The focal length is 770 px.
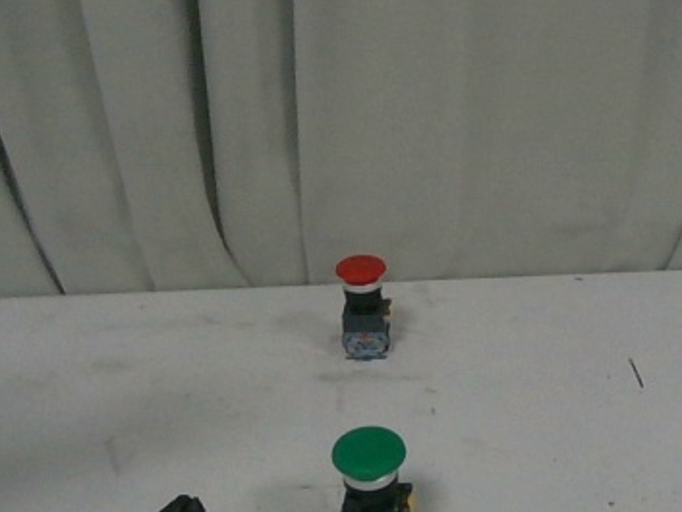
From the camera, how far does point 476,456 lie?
0.49 metres

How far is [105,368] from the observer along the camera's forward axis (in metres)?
0.63

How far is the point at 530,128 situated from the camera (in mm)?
624

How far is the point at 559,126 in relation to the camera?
0.62 meters

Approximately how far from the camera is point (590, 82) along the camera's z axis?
597 mm

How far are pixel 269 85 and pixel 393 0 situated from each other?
0.377 ft

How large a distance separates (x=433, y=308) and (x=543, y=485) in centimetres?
24.0

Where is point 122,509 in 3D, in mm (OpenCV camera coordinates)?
(-134, 156, 478)

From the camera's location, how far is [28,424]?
0.57 meters

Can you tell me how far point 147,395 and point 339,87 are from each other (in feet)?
0.91

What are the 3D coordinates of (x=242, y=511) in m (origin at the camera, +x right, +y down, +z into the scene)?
(-0.060, 0.156, 0.466)

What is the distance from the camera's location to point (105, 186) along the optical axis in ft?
2.22

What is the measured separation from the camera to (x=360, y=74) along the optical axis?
60.7 cm

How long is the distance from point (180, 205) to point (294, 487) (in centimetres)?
29.0

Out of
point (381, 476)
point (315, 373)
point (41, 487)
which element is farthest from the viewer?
point (315, 373)

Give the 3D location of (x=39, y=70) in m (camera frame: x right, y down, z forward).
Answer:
(-0.227, -0.140, 0.627)

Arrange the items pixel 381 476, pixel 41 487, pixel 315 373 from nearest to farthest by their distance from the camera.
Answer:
pixel 381 476
pixel 41 487
pixel 315 373

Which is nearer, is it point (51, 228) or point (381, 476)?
point (381, 476)

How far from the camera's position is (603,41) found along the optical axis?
22.78 inches

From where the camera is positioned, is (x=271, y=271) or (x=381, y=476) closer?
(x=381, y=476)

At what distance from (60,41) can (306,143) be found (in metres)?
0.20

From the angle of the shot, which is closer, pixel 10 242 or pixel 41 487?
pixel 41 487

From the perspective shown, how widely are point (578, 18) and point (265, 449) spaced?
1.267ft
